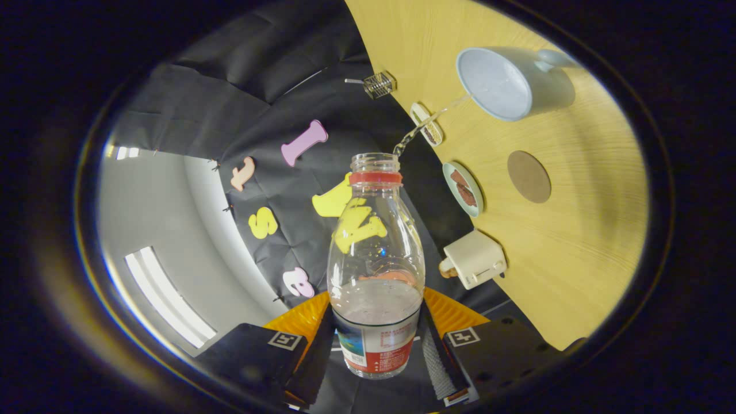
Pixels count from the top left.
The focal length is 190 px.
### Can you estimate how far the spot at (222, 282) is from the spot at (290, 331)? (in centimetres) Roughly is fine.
154

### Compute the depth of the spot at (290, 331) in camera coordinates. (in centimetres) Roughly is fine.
7

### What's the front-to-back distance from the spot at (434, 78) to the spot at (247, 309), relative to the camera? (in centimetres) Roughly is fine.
81

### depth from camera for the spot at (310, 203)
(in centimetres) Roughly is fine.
94

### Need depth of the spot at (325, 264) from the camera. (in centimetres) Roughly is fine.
99

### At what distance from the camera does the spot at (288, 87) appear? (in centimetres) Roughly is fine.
77

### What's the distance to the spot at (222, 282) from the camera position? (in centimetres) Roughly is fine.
101

